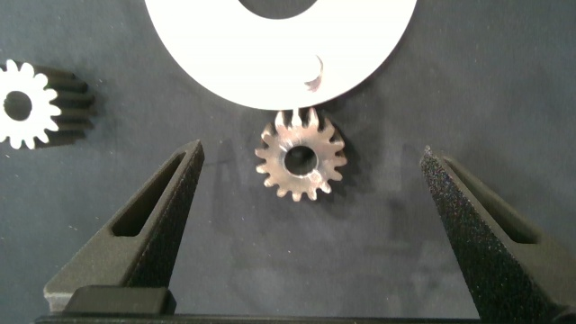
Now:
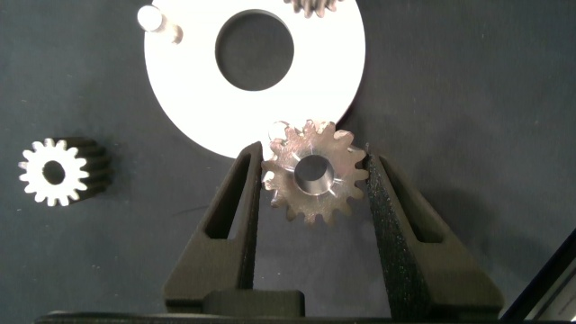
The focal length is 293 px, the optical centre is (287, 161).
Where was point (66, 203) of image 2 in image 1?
[32, 146]
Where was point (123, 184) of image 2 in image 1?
[108, 130]
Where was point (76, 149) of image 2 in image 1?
[45, 78]
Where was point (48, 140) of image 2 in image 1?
[10, 63]
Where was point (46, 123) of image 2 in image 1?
[16, 48]
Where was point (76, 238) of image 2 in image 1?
[51, 192]
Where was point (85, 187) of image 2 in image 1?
[57, 128]
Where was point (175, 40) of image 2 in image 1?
out of view
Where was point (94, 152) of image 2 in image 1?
[72, 87]
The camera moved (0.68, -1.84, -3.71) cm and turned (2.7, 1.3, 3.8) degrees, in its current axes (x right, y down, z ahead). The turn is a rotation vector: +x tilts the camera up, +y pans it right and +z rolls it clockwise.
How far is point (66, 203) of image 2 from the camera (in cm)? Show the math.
In image 1: (32, 146)
Lens distortion: small
Corrected for the turn = (32, 146) rotated by (-2.7, -1.3, -3.8) degrees = (20, 177)
Shift in x = 20 − 66 = -46 px
Pixels from centre = 20 − 287 = -267 px
Depth = (focal length × move right − pixels from centre × move ahead) ÷ shift = (293 × 0.68 − (-267) × (-3.71)) ÷ (-46) = (199.24 − 990.57) ÷ (-46) = -791.33 ÷ (-46) = 17.2 cm
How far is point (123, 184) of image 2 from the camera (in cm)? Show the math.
In image 1: (108, 130)
Lens distortion: small
Corrected for the turn = (108, 130) rotated by (-2.7, -1.3, -3.8) degrees = (98, 156)
Shift in y = 156 − 184 = -28 px
Pixels from centre = 156 − 161 = -5 px
Depth = (focal length × move down − pixels from centre × move ahead) ÷ shift = (293 × (-1.84) − (-5) × (-3.71)) ÷ (-28) = (-539.12 − 18.55) ÷ (-28) = -557.67 ÷ (-28) = 19.9 cm
